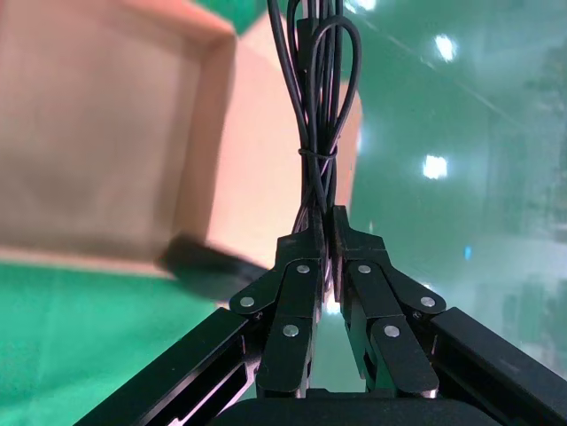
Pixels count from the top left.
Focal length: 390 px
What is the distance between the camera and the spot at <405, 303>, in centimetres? 9.9 centimetres
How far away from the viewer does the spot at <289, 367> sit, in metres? 0.079 metres
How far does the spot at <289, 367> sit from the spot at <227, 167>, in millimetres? 295 millimetres
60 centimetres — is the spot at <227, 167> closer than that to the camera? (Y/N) Y
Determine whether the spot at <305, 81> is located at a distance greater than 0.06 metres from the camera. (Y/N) Y
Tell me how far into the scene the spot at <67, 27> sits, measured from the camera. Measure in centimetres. 31.8 centimetres
